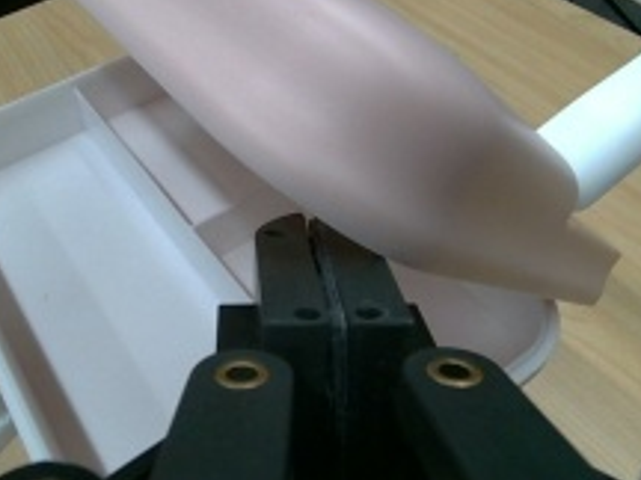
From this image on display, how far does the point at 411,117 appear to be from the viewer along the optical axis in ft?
0.258

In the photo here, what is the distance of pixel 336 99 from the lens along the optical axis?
3.14 inches

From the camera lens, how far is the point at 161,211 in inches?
9.62

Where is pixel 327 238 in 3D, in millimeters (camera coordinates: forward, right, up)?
(101, 1, 0)

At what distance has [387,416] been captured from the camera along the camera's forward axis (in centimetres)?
8.1

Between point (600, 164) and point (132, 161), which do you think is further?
point (132, 161)

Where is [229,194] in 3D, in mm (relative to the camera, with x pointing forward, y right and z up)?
(267, -38, 19)

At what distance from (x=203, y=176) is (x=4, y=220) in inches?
3.34

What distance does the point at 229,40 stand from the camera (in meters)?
0.087

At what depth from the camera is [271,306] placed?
0.081 m

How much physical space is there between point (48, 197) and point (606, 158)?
227 millimetres

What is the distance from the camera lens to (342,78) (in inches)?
3.11

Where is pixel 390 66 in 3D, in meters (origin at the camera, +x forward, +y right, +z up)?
(0.077, 0.008, 0.021)

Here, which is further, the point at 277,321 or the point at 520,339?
the point at 520,339

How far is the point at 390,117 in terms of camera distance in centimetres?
7.9

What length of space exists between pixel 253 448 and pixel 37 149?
259mm

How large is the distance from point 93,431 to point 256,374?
0.153 metres

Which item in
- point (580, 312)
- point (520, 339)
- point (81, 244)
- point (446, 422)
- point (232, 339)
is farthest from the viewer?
point (580, 312)

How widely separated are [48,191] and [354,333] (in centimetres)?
22.6

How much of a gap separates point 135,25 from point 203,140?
19.1 cm

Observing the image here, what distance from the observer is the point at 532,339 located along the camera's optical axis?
20.2 centimetres

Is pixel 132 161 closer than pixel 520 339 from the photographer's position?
No

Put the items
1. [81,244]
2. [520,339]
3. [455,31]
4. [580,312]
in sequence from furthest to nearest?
[455,31] > [580,312] > [81,244] > [520,339]
